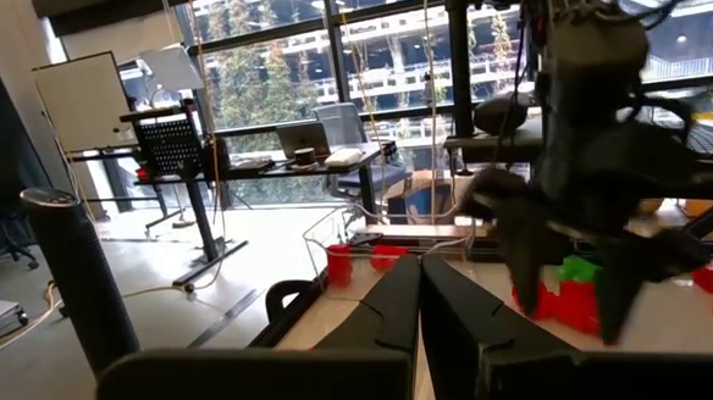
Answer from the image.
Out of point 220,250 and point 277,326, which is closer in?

point 277,326

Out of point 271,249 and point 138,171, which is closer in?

point 138,171

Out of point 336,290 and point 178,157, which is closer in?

point 336,290

